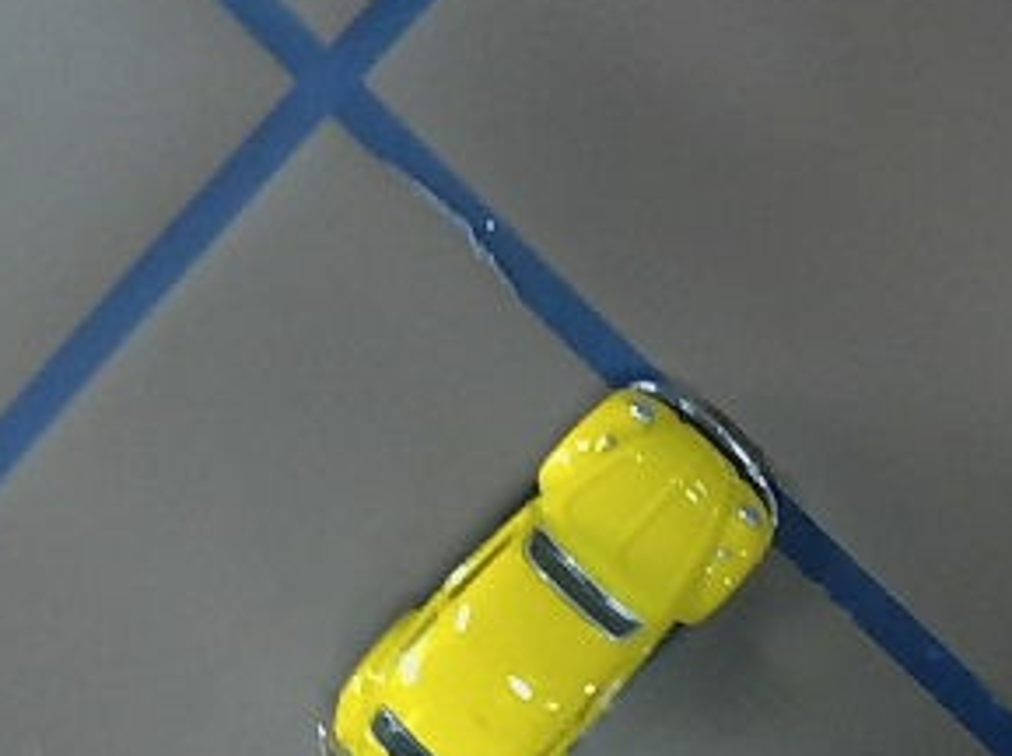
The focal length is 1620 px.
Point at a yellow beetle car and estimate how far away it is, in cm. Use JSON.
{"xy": [460, 715], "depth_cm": 30.7}
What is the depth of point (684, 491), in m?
0.30
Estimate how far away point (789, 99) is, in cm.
31.2
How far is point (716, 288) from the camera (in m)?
0.32
